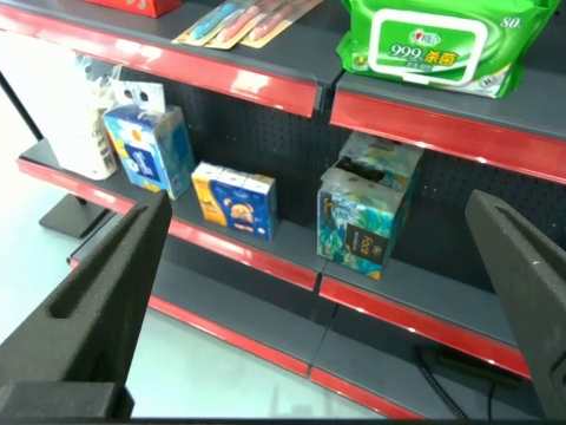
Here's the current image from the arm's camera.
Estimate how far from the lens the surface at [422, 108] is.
0.42 meters
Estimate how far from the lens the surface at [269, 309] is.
1.06 meters
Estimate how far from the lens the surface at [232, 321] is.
1.04 meters
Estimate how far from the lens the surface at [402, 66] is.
0.43 meters
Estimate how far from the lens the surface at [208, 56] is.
0.50 meters
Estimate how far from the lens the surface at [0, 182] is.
1.66 meters
